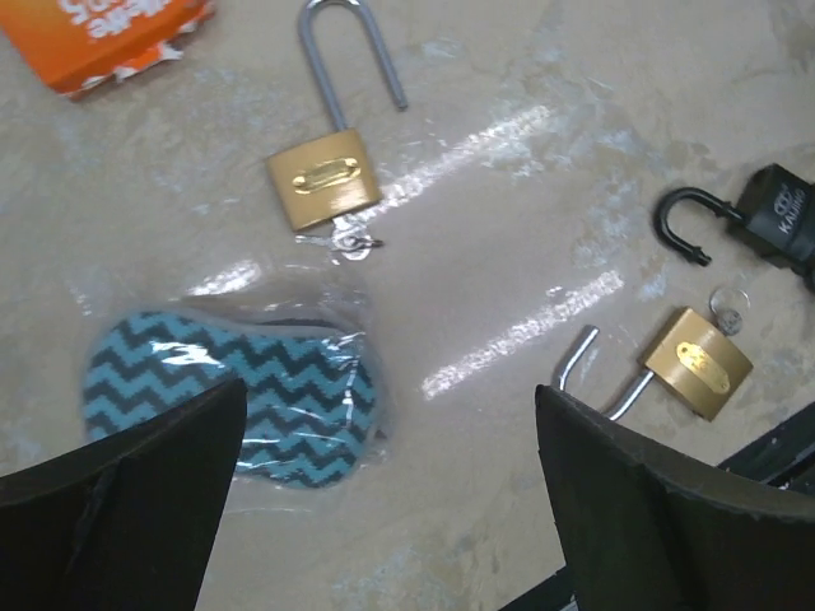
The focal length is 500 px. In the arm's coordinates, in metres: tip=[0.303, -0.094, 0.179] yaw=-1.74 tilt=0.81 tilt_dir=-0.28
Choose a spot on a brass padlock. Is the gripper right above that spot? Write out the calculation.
Brass padlock: at (697, 362)
Going straight down, the gripper lands at: (369, 338)
Error right in the picture ≈ 0.217 m
Error up in the picture ≈ -0.017 m
Picture right, in the arm's axes = (cos(yaw), sin(yaw)) = (cos(-1.74), sin(-1.74)) = (-0.168, -0.986)
Picture up, in the arm's axes = (-sin(yaw), cos(yaw)) = (0.986, -0.168)
Move = error right × picture right + error up × picture up = 0.217 × (-0.168, -0.986) + (-0.017) × (0.986, -0.168) = (-0.053, -0.211) m
Target = tip + move = (0.303, -0.094) + (-0.053, -0.211) = (0.250, -0.305) m
Distance to move = √((-0.053)² + (-0.211)²) = 0.218 m
Lined up (within 0.02 m)? 0.218 ≥ 0.02, so no
